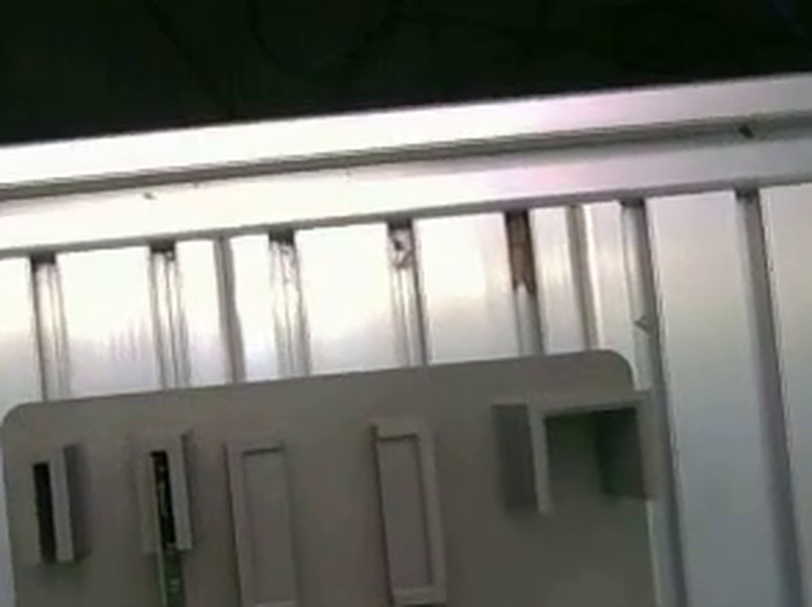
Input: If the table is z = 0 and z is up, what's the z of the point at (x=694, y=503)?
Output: 0.0 inches
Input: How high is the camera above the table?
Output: 14.3 inches
